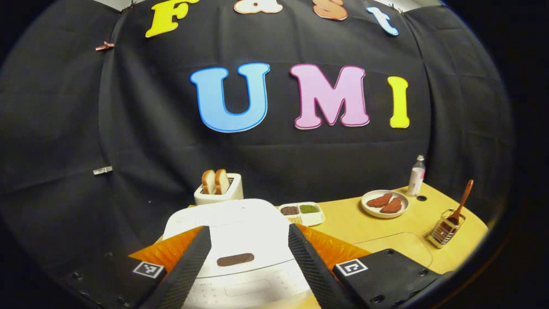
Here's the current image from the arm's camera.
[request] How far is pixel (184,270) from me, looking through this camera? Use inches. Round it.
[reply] Looks like 3 in.
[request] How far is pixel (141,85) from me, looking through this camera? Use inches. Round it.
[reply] Looks like 22 in.
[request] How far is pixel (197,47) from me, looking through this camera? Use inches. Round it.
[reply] Looks like 22 in.
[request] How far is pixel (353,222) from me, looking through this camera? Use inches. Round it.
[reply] Looks like 20 in.
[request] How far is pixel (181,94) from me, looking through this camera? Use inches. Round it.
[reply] Looks like 24 in.
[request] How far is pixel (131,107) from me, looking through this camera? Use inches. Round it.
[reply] Looks like 23 in.
